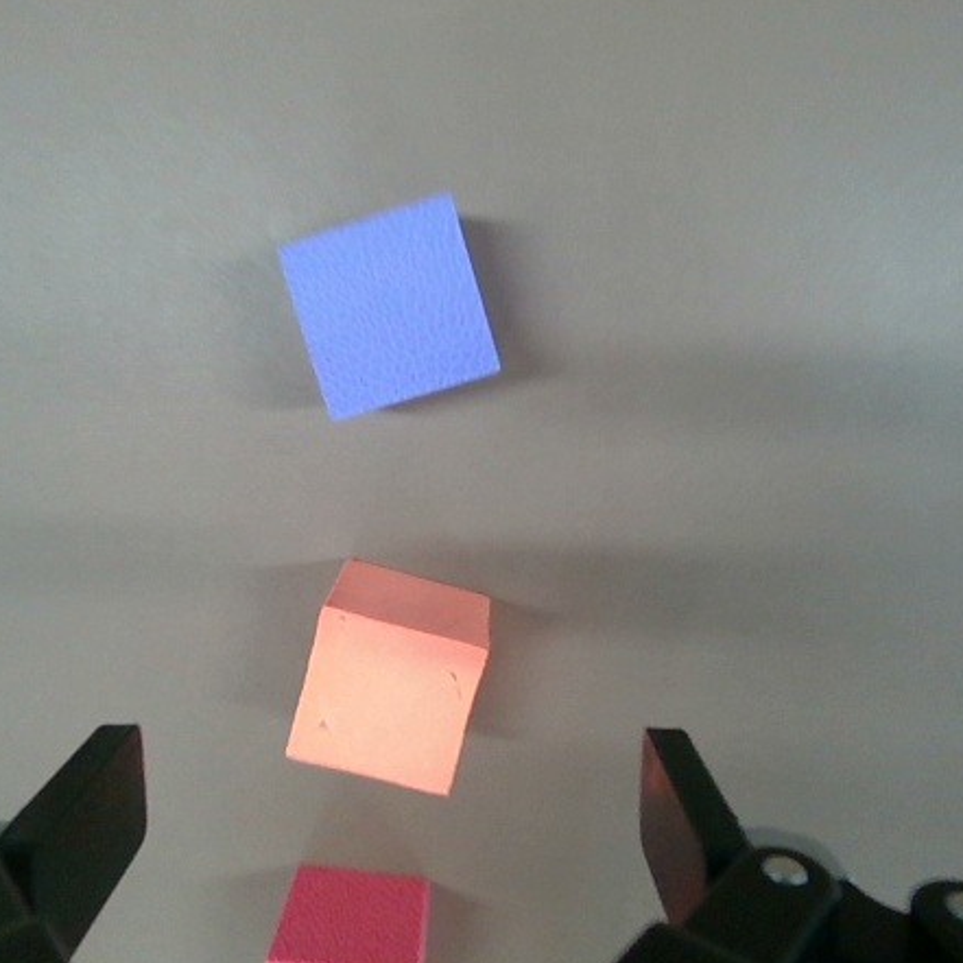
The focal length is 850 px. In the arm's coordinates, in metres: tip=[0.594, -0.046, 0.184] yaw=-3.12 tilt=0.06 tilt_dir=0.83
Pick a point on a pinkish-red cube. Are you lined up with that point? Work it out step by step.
Pinkish-red cube: pixel (350, 920)
Spot straight below the gripper: (440, 546)
Offset right in the image ≈ -0.040 m
Offset up in the image ≈ -0.156 m
Image right, in the arm's axes = (cos(yaw), sin(yaw)) = (cos(-3.12), sin(-3.12)) = (-1.000, -0.022)
Image up, in the arm's axes = (-sin(yaw), cos(yaw)) = (0.022, -1.000)
Move = offset right × image right + offset up × image up = -0.040 × (-1.000, -0.022) + (-0.156) × (0.022, -1.000) = (0.037, 0.157) m
Target = tip + move = (0.594, -0.046) + (0.037, 0.157) = (0.631, 0.111) m
Length of the move = √(0.037² + 0.157²) = 0.161 m
Lined up (within 0.02 m)? 0.161 ≥ 0.02, so no
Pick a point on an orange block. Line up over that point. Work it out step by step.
Orange block: pixel (389, 680)
Spot straight below the gripper: (440, 546)
Offset right in the image ≈ -0.016 m
Offset up in the image ≈ -0.035 m
Image right, in the arm's axes = (cos(yaw), sin(yaw)) = (cos(-3.12), sin(-3.12)) = (-1.000, -0.022)
Image up, in the arm's axes = (-sin(yaw), cos(yaw)) = (0.022, -1.000)
Move = offset right × image right + offset up × image up = -0.016 × (-1.000, -0.022) + (-0.035) × (0.022, -1.000) = (0.015, 0.035) m
Target = tip + move = (0.594, -0.046) + (0.015, 0.035) = (0.609, -0.011) m
Length of the move = √(0.015² + 0.035²) = 0.038 m
Lined up to begin with (within 0.02 m)? 0.038 ≥ 0.02, so no
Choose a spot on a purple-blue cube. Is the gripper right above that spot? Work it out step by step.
Purple-blue cube: pixel (389, 306)
Spot straight below the gripper: (440, 546)
Offset right in the image ≈ -0.011 m
Offset up in the image ≈ 0.095 m
Image right, in the arm's axes = (cos(yaw), sin(yaw)) = (cos(-3.12), sin(-3.12)) = (-1.000, -0.022)
Image up, in the arm's axes = (-sin(yaw), cos(yaw)) = (0.022, -1.000)
Move = offset right × image right + offset up × image up = -0.011 × (-1.000, -0.022) + 0.095 × (0.022, -1.000) = (0.013, -0.095) m
Target = tip + move = (0.594, -0.046) + (0.013, -0.095) = (0.607, -0.141) m
Length of the move = √(0.013² + (-0.095)²) = 0.096 m
Lined up (within 0.02 m)? 0.096 ≥ 0.02, so no
